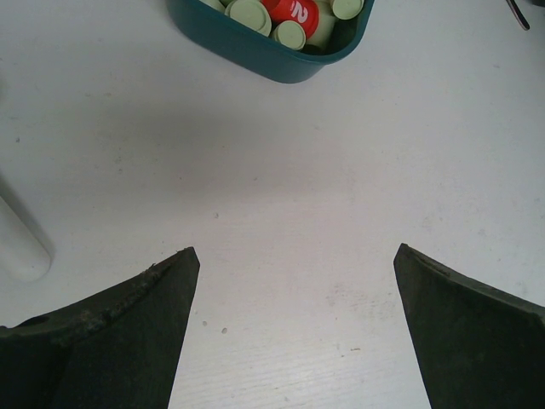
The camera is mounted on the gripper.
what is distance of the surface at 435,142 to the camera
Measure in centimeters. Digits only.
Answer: 34.7
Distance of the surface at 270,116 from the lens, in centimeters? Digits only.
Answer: 29.2
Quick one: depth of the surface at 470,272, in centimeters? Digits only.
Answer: 34.6
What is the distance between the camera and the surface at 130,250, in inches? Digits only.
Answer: 9.7
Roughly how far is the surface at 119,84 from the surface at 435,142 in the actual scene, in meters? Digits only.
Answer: 0.304
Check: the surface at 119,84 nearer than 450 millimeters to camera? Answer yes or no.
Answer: yes
